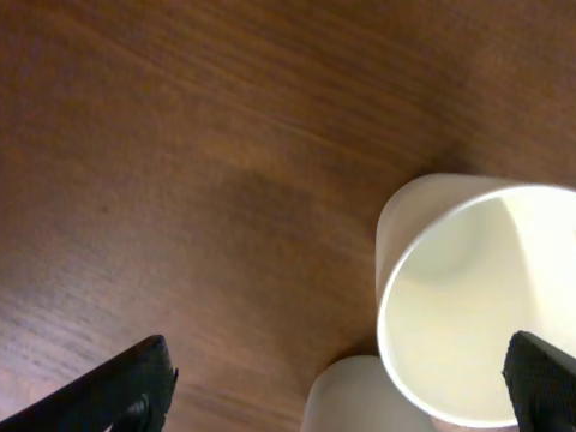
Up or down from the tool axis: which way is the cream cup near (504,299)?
Down.
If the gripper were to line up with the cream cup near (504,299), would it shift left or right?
Right.
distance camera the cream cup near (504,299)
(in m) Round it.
Roughly 0.16 m.
